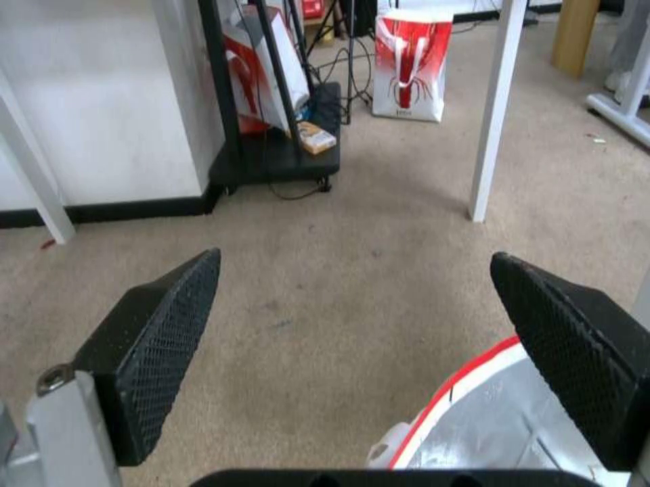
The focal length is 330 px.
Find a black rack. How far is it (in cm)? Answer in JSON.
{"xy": [251, 157], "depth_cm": 105.6}
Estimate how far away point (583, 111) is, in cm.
128.7
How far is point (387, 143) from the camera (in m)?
1.221
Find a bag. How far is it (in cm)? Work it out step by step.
Position in the image: (412, 38)
Opposite edges: (375, 59), (444, 66)
Apparent span = √((444 − 375)² + (66 − 59)²) = 69 px
Actual span ≈ 26.2 cm
Distance = focal length × actual span ÷ apparent span = 330 × 26.2 ÷ 69 = 125.3 cm
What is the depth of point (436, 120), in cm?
132.2
